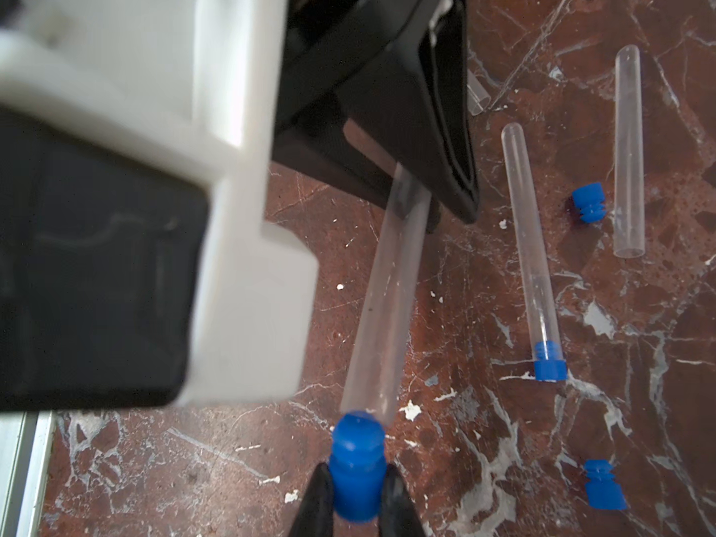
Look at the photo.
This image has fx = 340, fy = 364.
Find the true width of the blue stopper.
Just about 1.5 cm.
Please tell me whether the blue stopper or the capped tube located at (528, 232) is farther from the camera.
It's the capped tube.
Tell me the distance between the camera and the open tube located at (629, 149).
I'd estimate 22.4 cm.
